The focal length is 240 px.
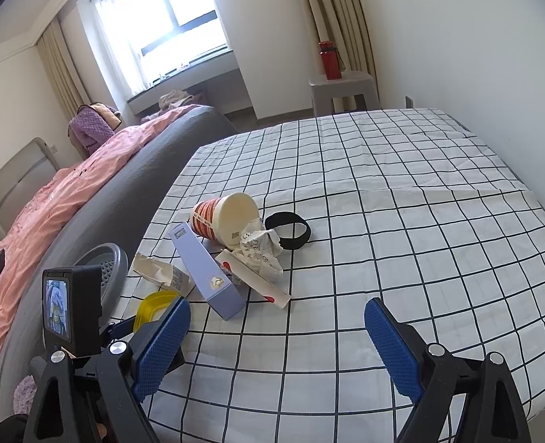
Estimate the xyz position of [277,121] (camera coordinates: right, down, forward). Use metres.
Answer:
(0.038, -0.887, 1.992)

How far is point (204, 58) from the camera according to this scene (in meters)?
2.024

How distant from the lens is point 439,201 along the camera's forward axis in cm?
26.5

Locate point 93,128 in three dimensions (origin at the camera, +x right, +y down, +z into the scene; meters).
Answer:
(-1.486, -0.798, 1.469)

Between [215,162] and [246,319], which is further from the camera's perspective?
[215,162]

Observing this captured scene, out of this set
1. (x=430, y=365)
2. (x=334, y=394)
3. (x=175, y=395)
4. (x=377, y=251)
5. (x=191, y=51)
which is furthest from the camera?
(x=191, y=51)

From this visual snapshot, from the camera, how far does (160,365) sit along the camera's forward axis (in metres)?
0.072

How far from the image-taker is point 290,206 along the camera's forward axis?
342 millimetres

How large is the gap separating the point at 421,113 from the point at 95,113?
223.0cm

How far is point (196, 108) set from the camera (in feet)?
3.752

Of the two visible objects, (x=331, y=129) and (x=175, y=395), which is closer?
(x=175, y=395)

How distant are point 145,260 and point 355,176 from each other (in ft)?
1.060

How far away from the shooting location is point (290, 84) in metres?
1.751

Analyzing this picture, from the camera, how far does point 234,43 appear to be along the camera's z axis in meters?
1.547

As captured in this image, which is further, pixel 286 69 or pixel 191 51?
pixel 191 51

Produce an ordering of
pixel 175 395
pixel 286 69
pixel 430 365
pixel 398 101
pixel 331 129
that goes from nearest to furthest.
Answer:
pixel 430 365, pixel 175 395, pixel 331 129, pixel 398 101, pixel 286 69

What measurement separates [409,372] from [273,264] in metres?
0.189

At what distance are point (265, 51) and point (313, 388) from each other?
2.064 m

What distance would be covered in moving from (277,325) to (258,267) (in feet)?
0.199

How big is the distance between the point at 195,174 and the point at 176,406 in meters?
0.463

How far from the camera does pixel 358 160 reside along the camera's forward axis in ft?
1.268

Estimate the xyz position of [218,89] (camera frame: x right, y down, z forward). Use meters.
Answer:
(-0.589, -1.432, 2.271)

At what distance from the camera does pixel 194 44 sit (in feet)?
6.785
